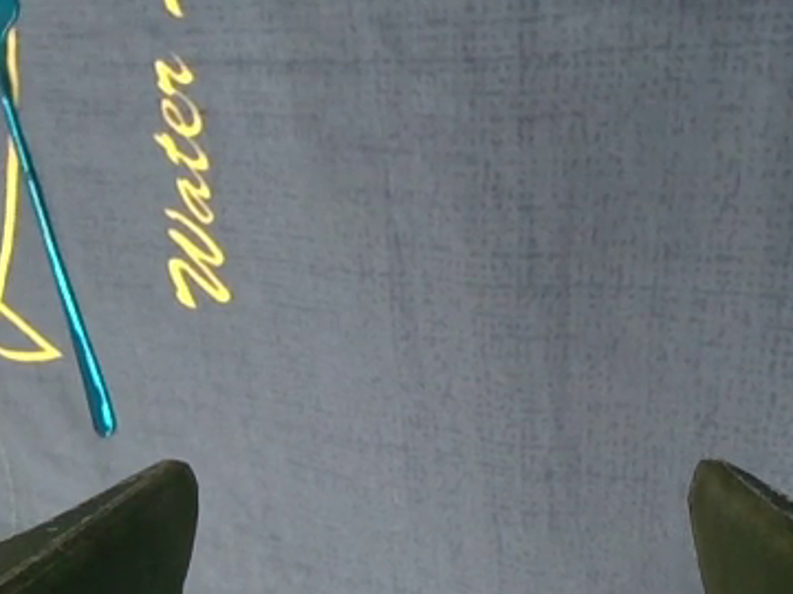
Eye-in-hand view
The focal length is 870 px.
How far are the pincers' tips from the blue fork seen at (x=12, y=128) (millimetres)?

~248 mm

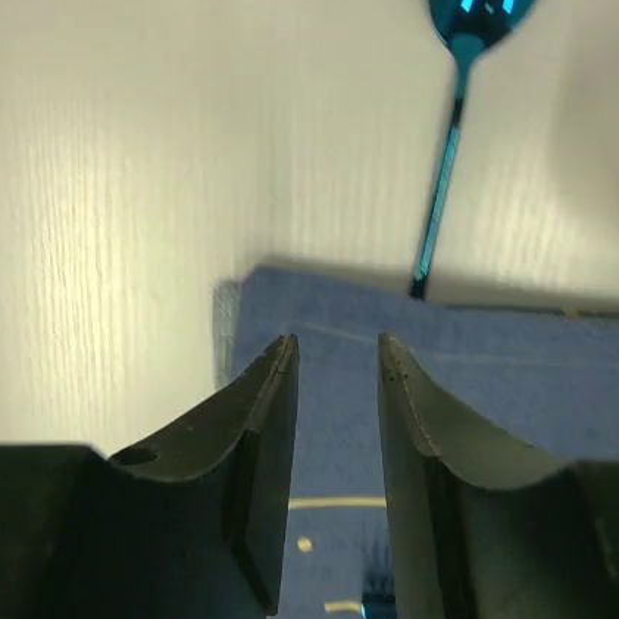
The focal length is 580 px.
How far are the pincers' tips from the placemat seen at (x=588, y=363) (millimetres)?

~139 mm

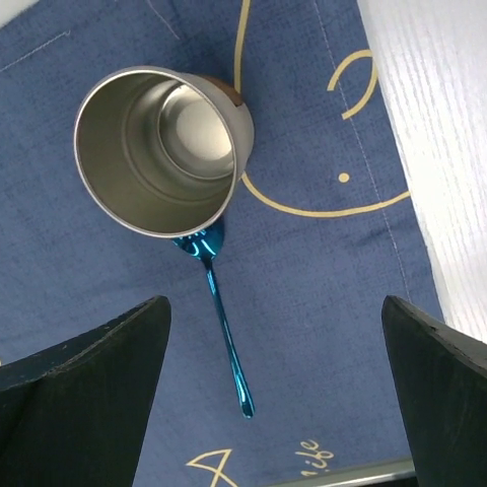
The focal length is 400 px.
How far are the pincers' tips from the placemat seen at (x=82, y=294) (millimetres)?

~228 mm

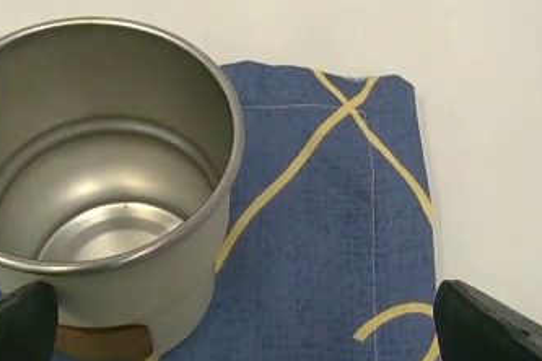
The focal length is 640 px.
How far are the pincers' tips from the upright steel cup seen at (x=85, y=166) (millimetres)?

~76 mm

